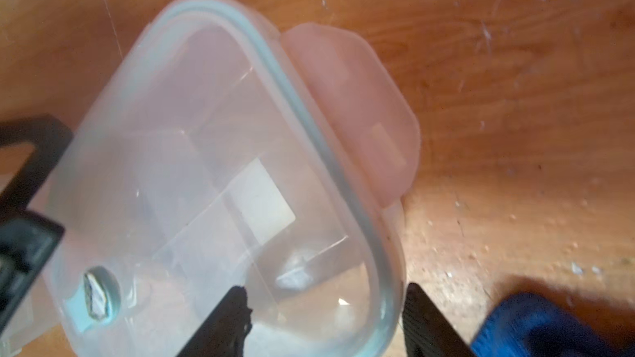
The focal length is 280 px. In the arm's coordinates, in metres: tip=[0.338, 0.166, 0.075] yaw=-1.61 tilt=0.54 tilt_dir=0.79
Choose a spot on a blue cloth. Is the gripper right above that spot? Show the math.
Blue cloth: pixel (543, 354)
Spot straight below the gripper: (372, 229)
Error right in the picture: about 0.074 m
Error up in the picture: about -0.031 m
Picture right, in the arm's axes = (cos(yaw), sin(yaw)) = (cos(-1.61), sin(-1.61)) = (-0.039, -0.999)
Picture up, in the arm's axes = (-sin(yaw), cos(yaw)) = (0.999, -0.039)
Move = error right * picture right + error up * picture up = 0.074 * (-0.039, -0.999) + (-0.031) * (0.999, -0.039) = (-0.034, -0.073) m
Goal = tip + move = (0.338, 0.166) + (-0.034, -0.073) = (0.304, 0.093) m
Length of the move = sqrt((-0.034)^2 + (-0.073)^2) = 0.081 m
Lined up (within 0.02 m)? 0.081 >= 0.02, so no
